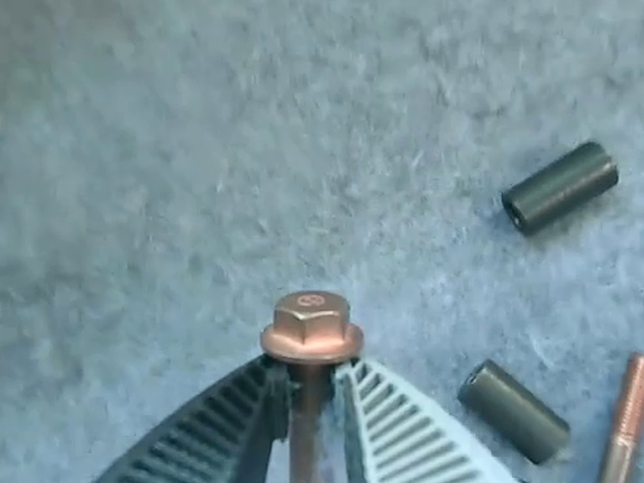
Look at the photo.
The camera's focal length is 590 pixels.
<question>depth of the point at [278, 404]
[centimetres]</question>
<answer>11.2</answer>
<question>Is the point at [301, 409] or the point at [46, 214] the nearer one?</question>
<answer>point at [301, 409]</answer>
<question>How far is the point at [308, 419] from where the picture was taken (centimetres)?</question>
<answer>11.7</answer>
<question>How far does the camera sit from the point at [4, 71] (centimetres)?</question>
<answer>26.4</answer>
<question>At what distance from the camera does the point at [60, 366] appear (centimetres)?</question>
<answer>24.1</answer>
<question>Distance of the point at [281, 13] from the lens (centimetres)?</question>
<answer>24.1</answer>
<question>Estimate, in the real 3D scene, the distance from the point at [4, 71] to the point at [301, 409]. [centimetres]</question>
<answer>22.7</answer>
